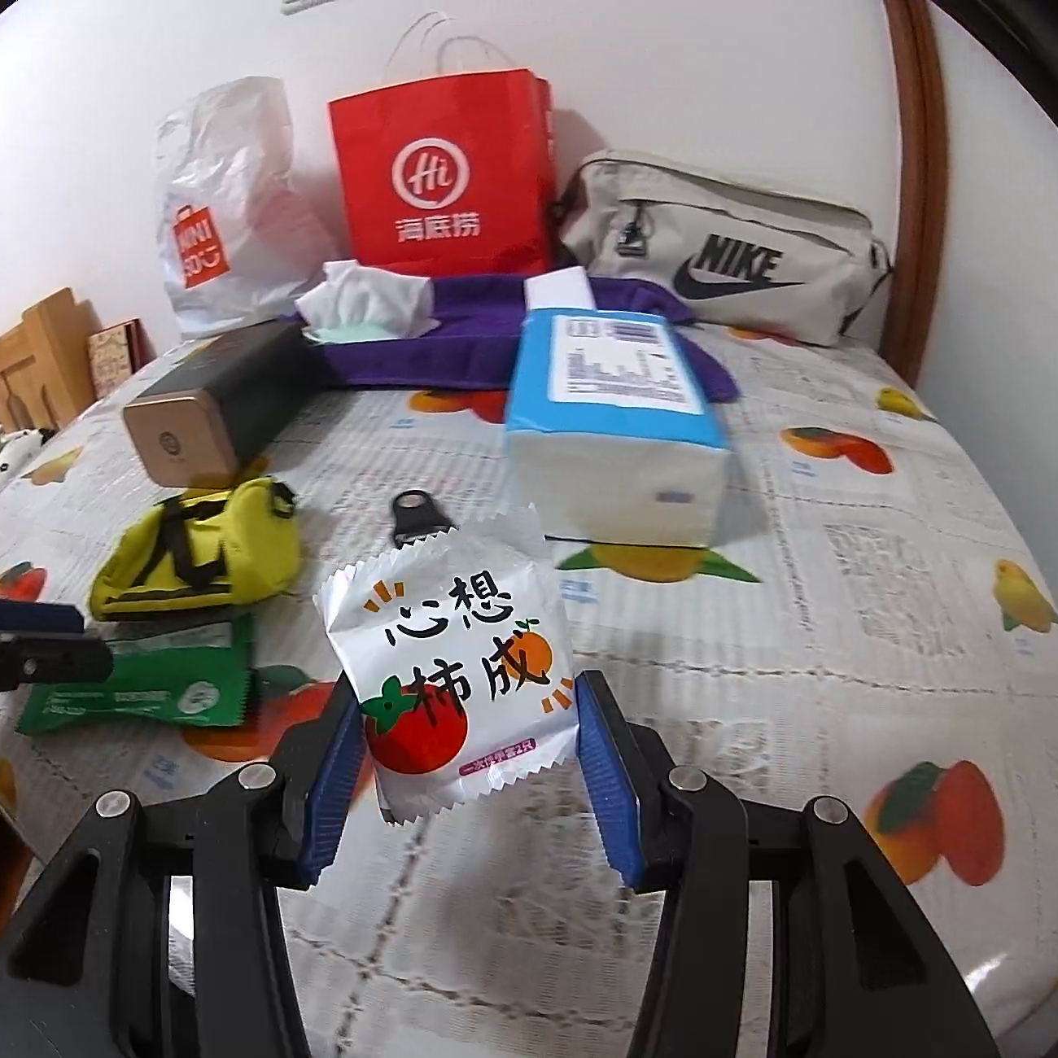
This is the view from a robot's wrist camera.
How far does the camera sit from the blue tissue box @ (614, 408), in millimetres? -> 187 millimetres.
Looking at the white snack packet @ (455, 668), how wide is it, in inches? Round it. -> 2 inches.
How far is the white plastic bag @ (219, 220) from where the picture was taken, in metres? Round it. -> 0.41 metres.
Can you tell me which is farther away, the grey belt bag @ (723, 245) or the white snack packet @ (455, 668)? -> The grey belt bag.
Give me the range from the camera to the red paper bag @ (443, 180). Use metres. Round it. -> 0.42 metres.
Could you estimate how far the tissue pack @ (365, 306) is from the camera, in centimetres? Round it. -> 38 centimetres.
